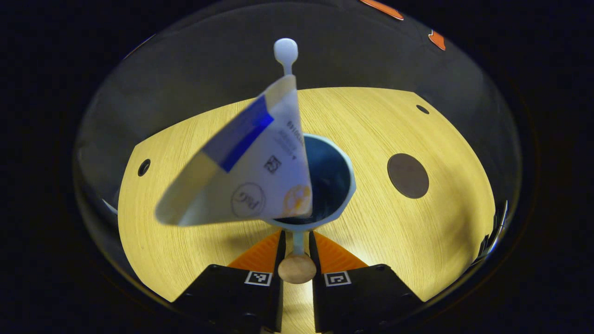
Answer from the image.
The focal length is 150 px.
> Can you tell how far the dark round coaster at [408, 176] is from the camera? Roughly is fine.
24 cm
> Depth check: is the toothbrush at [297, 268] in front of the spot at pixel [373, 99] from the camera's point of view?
yes
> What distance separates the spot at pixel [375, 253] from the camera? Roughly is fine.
17 cm
